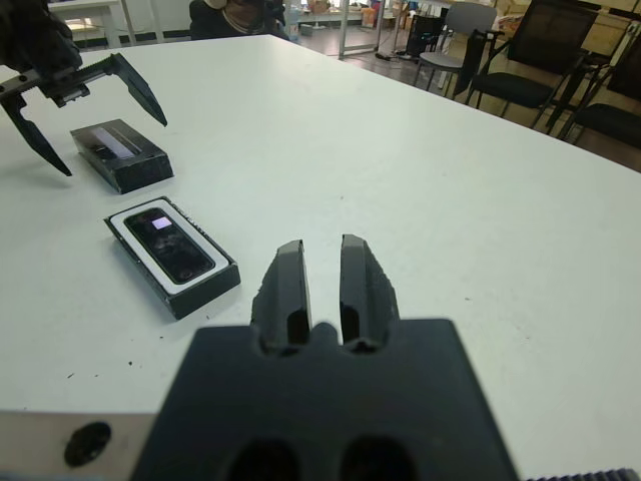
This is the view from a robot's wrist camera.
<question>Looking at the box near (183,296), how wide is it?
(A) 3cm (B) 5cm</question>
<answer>B</answer>
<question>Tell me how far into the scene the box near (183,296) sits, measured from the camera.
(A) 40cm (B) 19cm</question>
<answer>B</answer>
